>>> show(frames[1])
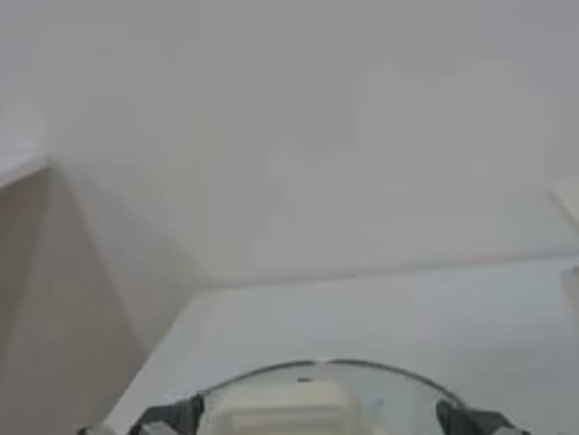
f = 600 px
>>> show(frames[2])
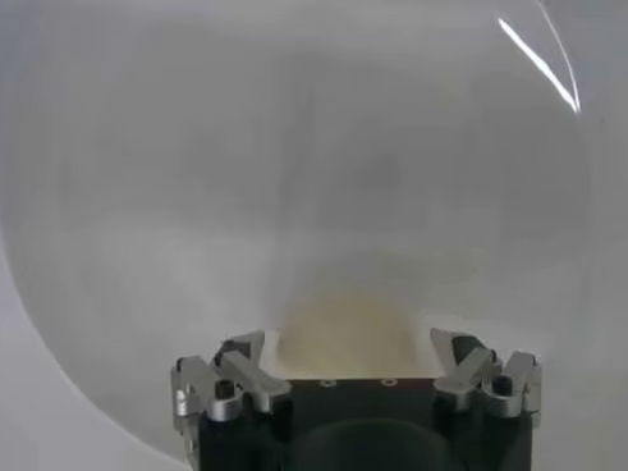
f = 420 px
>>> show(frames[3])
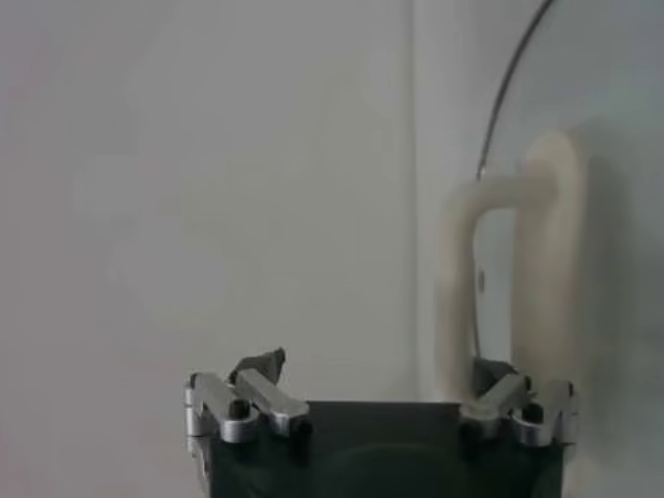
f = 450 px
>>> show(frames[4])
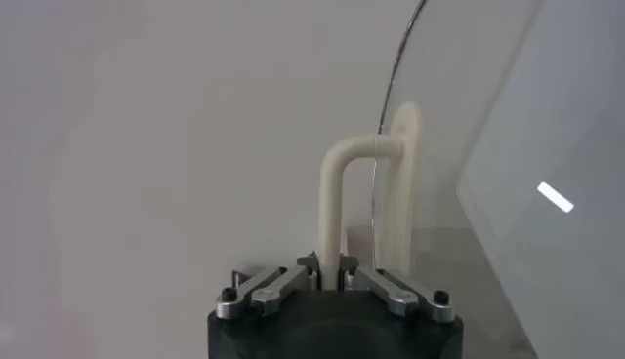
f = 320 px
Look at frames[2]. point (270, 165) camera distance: 23 centimetres
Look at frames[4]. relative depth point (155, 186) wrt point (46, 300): -28 centimetres
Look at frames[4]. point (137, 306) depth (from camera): 105 centimetres
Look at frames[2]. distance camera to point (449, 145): 25 centimetres
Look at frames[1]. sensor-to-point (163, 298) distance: 83 centimetres
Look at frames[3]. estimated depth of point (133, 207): 54 centimetres
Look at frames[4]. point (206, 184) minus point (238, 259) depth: -14 centimetres
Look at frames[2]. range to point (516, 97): 25 centimetres
